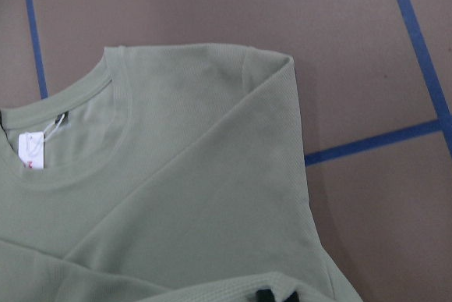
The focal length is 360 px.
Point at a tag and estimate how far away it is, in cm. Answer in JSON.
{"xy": [31, 145], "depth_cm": 42.2}
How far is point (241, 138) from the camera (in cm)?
34.6
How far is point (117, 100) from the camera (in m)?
0.394
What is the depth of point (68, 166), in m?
0.403
